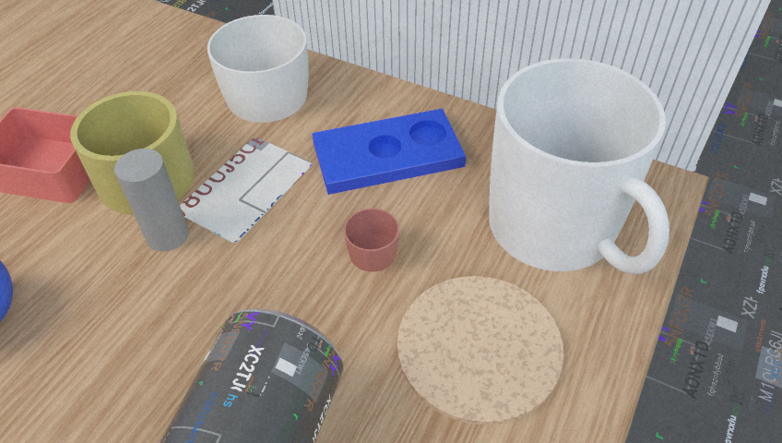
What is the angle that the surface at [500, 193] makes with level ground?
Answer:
Approx. 87°.
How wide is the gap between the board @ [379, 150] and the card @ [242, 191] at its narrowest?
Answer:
Approx. 0.5 cm.
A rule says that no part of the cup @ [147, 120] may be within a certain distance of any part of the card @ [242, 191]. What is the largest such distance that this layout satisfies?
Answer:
Approx. 0.5 cm.
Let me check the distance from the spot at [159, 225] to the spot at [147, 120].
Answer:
Approx. 9.8 cm.
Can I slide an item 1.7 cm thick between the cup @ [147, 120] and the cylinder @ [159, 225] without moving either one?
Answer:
No.
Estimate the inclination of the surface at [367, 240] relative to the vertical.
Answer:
Approx. 90°.
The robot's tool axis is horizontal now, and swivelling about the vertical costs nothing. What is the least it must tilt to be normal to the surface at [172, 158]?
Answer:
Approx. 0°.
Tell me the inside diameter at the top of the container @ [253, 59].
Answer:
Approx. 6.9 cm.
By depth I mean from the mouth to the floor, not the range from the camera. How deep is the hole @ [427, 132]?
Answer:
Approx. 0.6 cm.
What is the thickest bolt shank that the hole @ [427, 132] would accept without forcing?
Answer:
Approx. 2.7 cm.
